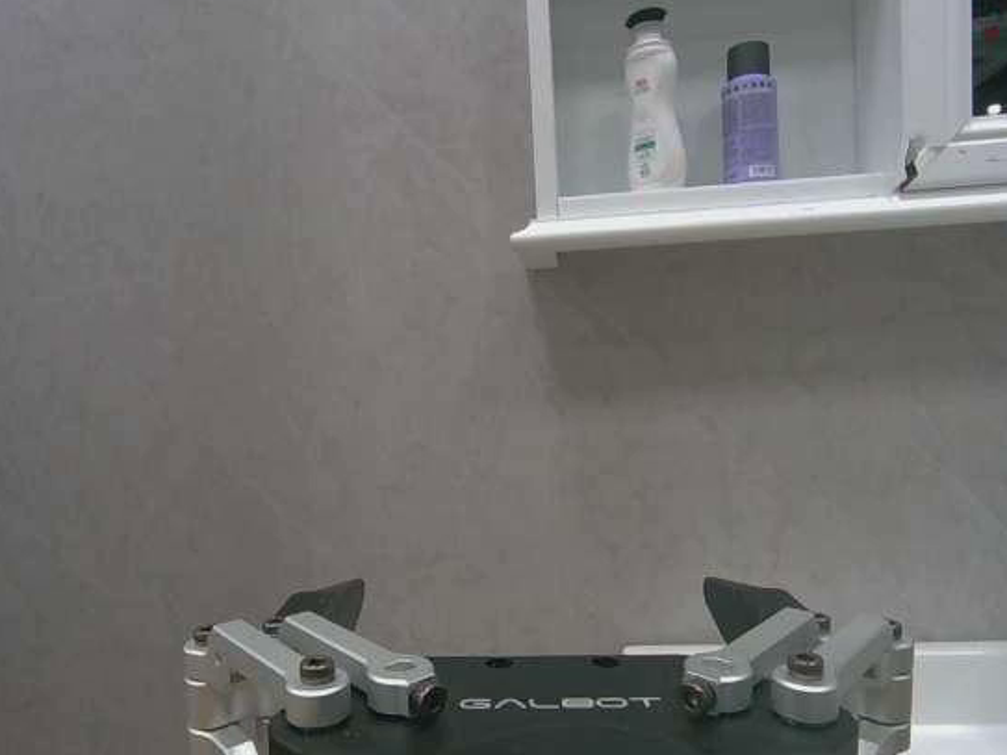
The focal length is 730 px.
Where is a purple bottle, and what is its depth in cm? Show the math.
Position in the image: (748, 91)
Opposite edges: (724, 112), (776, 111)
Size in the image = √((776 - 724)² + (112 - 111)²) = 52 px
Real size ≈ 4.1 cm
Depth = focal length × real size / size in the image = 730 × 4.1 / 52 = 57.6 cm
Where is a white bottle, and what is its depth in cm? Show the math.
Position in the image: (657, 164)
Opposite edges: (651, 8), (658, 186)
Size in the image = √((658 - 651)² + (186 - 8)²) = 178 px
Real size ≈ 14.2 cm
Depth = focal length × real size / size in the image = 730 × 14.2 / 178 = 58.2 cm
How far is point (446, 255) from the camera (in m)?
0.694
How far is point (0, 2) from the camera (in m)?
0.729
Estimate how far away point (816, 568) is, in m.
0.674
